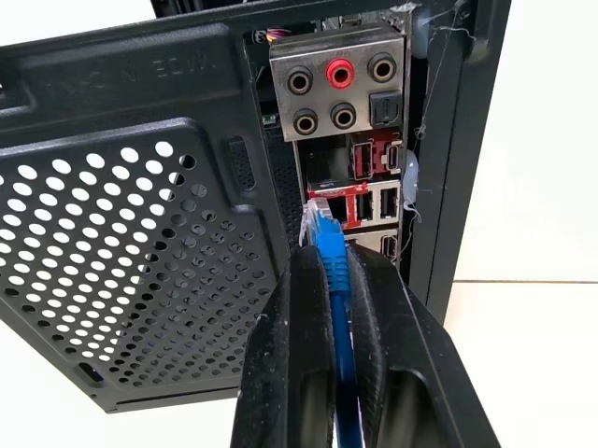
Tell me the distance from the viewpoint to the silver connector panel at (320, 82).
103 mm.
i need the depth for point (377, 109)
108 mm.
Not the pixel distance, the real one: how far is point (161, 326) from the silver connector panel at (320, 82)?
123 mm.
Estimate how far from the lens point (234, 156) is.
115 mm.
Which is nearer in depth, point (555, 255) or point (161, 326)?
Point (161, 326).
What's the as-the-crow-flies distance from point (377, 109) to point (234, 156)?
46 mm.
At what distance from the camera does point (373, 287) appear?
71 mm.
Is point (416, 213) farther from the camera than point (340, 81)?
Yes.
